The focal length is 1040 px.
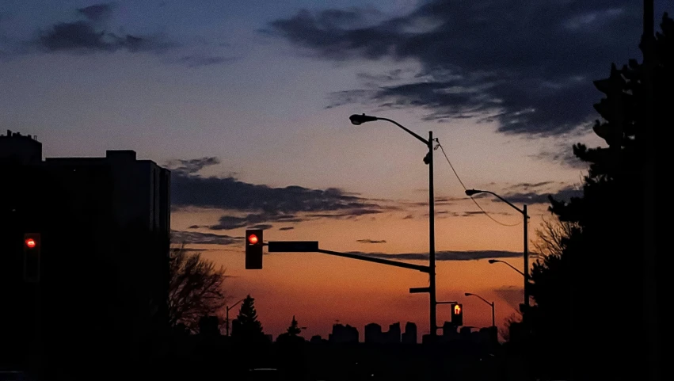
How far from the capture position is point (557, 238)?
226ft

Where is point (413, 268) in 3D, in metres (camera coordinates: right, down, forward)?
(2.52, 2.57, 34.12)

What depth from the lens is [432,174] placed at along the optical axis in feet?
115

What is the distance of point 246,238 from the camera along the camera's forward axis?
3147 centimetres

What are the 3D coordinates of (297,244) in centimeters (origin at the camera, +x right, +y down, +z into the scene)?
(-124, 168, 3259)

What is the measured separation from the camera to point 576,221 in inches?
1608

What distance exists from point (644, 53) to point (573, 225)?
3889 cm

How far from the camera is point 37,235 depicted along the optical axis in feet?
106

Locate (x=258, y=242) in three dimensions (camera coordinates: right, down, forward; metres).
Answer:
(-2.38, 1.58, 31.58)

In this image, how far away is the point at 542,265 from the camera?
6400 centimetres

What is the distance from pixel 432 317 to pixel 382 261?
2.72 m

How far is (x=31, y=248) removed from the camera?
32562 mm

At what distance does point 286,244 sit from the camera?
32688 millimetres

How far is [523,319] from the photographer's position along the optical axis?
62500 millimetres
